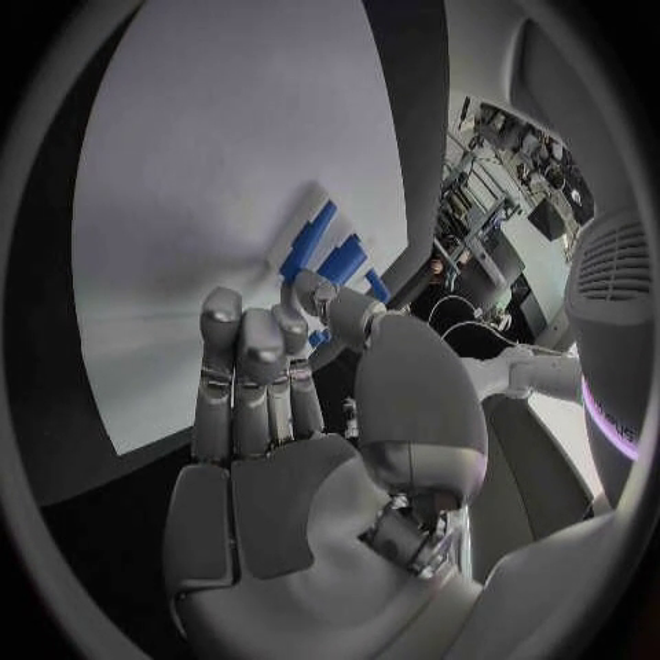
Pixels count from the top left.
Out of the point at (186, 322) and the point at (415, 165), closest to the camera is the point at (186, 322).
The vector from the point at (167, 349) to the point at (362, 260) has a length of 163 millimeters.
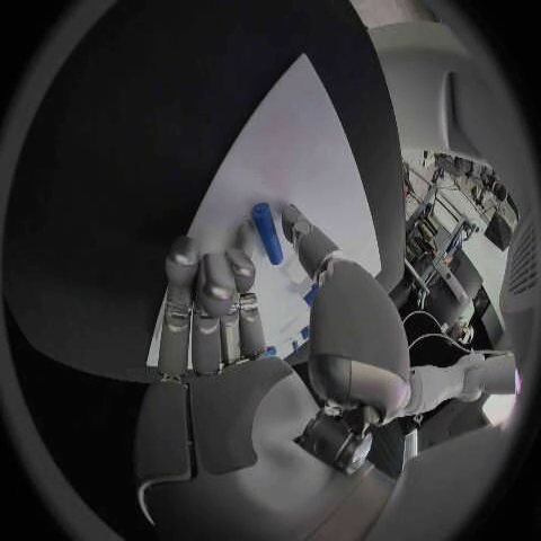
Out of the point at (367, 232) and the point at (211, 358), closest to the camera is the point at (211, 358).
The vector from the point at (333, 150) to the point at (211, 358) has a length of 157 millimeters.
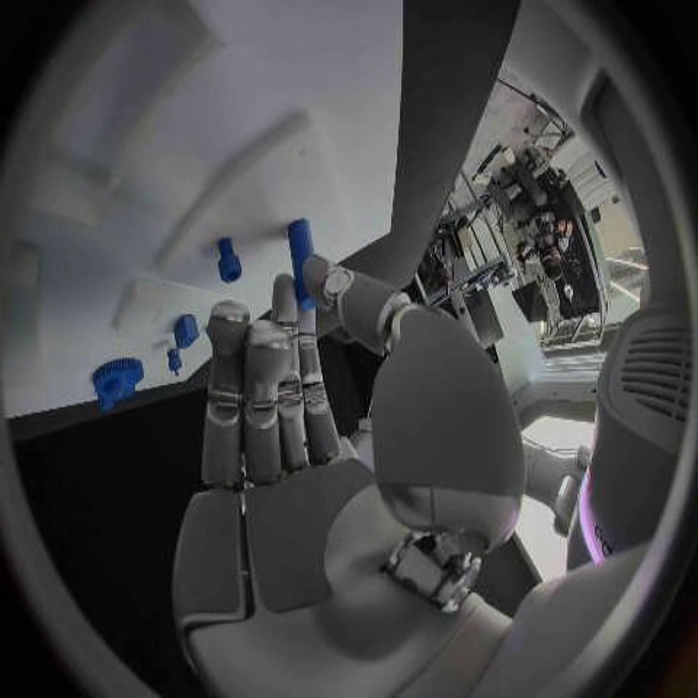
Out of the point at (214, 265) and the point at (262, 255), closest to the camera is the point at (214, 265).
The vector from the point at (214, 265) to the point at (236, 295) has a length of 54 millimeters.
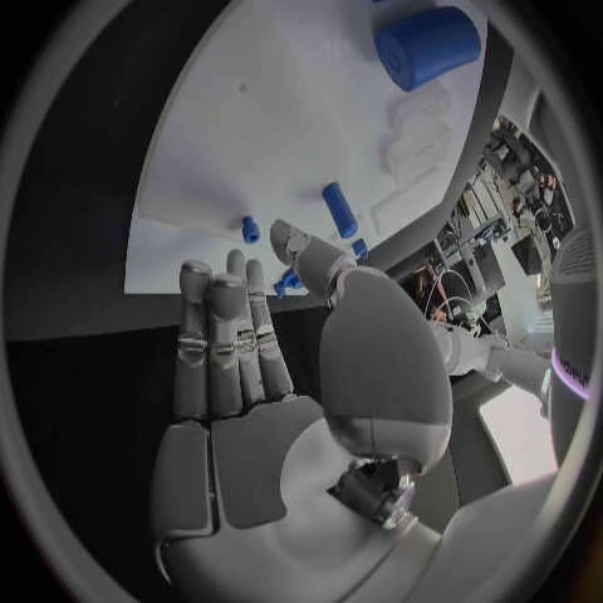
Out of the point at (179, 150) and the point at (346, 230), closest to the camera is the point at (179, 150).
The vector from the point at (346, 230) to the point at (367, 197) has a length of 94 millimeters.
